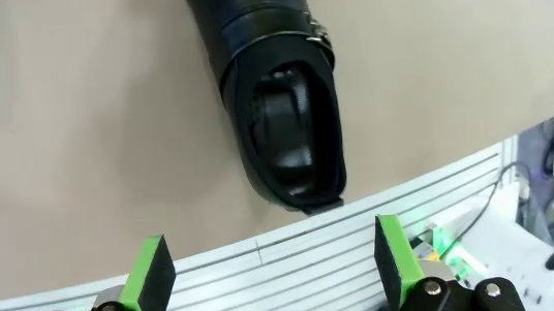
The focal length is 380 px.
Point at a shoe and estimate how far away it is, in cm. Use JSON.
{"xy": [270, 52], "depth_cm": 20.6}
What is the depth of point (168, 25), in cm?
27.6
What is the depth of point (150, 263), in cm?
12.5
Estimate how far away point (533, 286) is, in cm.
44.2
